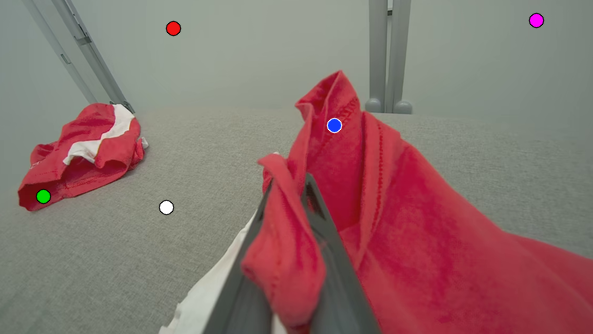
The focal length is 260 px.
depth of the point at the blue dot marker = 12 cm
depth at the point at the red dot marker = 74 cm
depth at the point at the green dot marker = 30 cm
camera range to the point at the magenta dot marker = 44 cm
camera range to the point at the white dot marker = 26 cm
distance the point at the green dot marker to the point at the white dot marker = 19 cm
